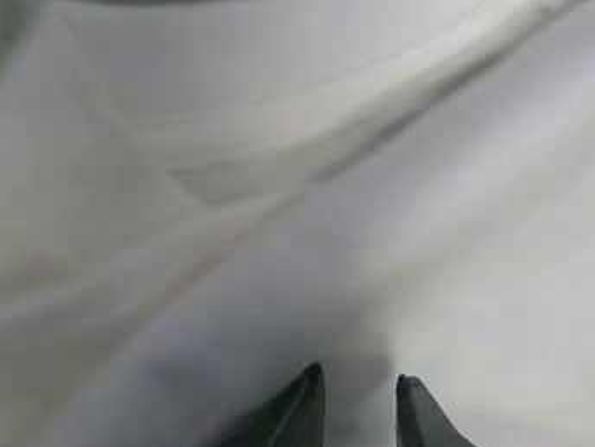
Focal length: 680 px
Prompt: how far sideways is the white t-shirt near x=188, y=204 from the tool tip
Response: 3.4 cm to the left

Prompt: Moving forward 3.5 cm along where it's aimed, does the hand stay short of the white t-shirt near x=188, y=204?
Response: no

